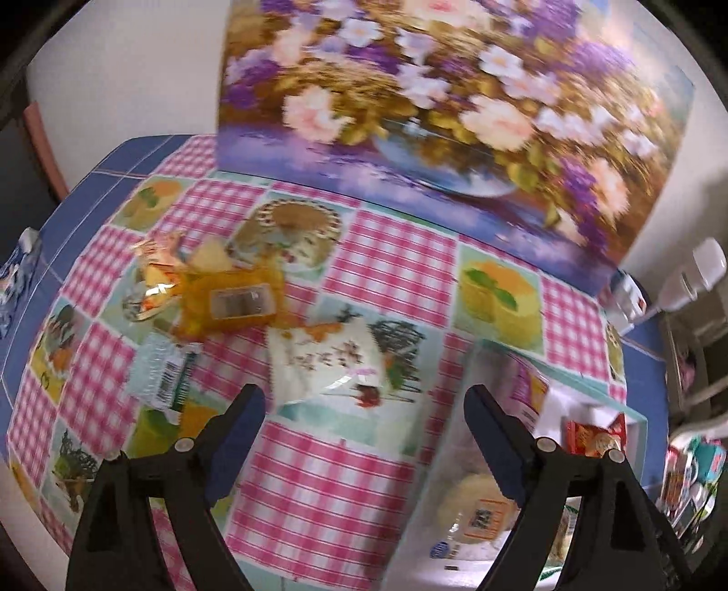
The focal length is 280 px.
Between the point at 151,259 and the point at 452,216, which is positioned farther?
the point at 452,216

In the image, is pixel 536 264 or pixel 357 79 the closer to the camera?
pixel 357 79

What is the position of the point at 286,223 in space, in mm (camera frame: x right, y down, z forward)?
(-85, -98, 292)

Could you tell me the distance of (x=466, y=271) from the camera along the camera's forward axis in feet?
0.948

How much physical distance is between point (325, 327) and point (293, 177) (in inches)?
8.64

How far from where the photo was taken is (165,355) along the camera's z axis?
18.2 centimetres

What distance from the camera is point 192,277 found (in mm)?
200

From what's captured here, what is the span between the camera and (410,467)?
7.53 inches

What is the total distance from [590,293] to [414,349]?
0.961ft

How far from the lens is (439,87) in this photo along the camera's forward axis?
0.675 ft

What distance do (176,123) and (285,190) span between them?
375mm

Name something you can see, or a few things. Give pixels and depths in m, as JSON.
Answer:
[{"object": "checked tablecloth", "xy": [391, 268], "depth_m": 0.278}, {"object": "white floral-print packet", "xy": [325, 359], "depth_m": 0.206}, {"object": "orange packet", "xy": [227, 302], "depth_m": 0.197}]

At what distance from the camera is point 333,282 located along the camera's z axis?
0.262 m

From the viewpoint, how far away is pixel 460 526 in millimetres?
133

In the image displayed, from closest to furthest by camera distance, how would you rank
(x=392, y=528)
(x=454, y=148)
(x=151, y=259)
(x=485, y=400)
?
(x=485, y=400)
(x=392, y=528)
(x=151, y=259)
(x=454, y=148)

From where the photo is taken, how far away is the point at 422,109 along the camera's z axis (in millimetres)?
228

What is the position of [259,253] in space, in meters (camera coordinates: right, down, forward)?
(-0.106, -0.060, 0.270)

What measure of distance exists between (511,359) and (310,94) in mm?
341
